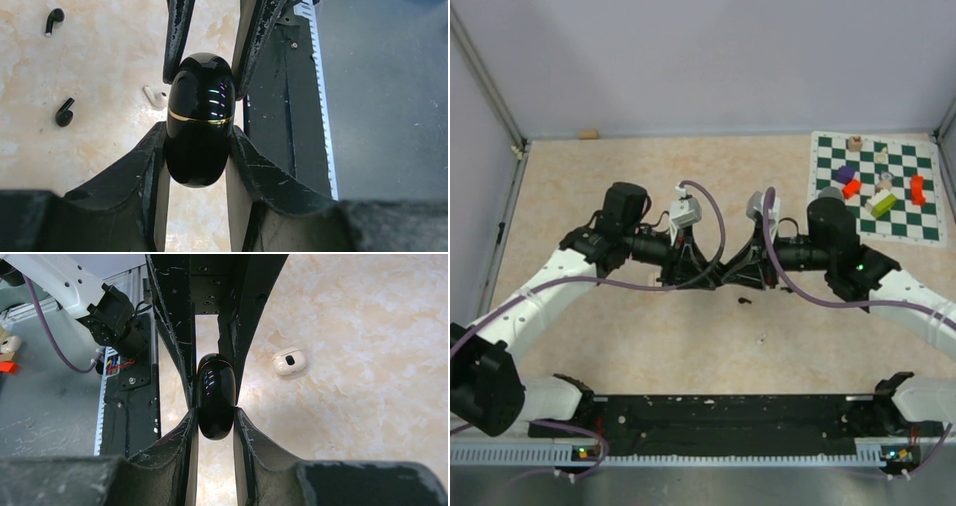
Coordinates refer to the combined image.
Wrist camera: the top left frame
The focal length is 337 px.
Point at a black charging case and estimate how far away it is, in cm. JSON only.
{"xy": [197, 117], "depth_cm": 11.2}
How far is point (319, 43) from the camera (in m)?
0.511
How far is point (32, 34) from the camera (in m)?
0.344
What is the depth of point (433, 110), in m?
0.571
